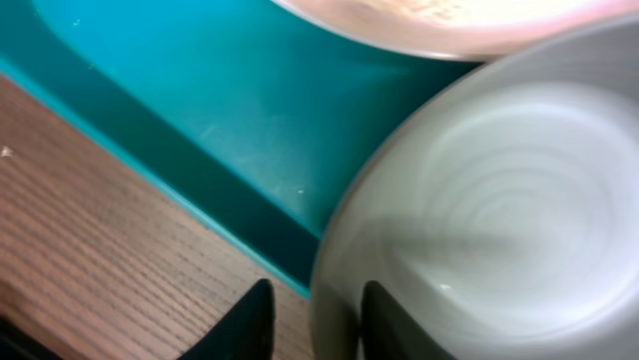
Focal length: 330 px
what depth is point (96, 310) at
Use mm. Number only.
149

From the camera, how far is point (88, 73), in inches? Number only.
4.4

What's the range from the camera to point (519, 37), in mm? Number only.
90

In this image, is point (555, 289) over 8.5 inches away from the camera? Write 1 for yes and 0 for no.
0

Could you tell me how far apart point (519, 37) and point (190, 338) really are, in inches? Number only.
6.7

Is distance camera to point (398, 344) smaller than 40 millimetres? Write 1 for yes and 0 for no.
0

